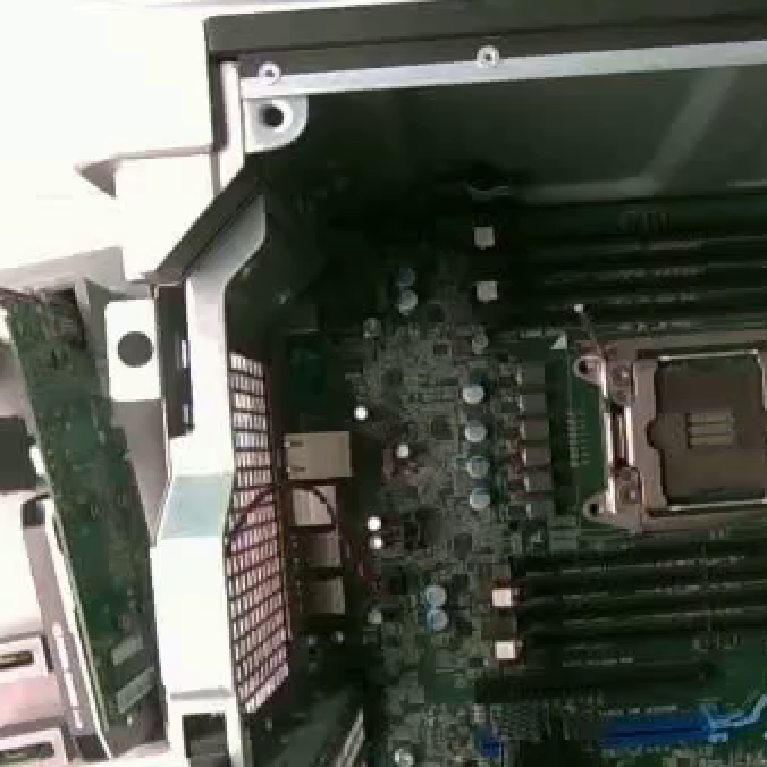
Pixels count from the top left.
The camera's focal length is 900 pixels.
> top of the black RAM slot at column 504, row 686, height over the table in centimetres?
1.6
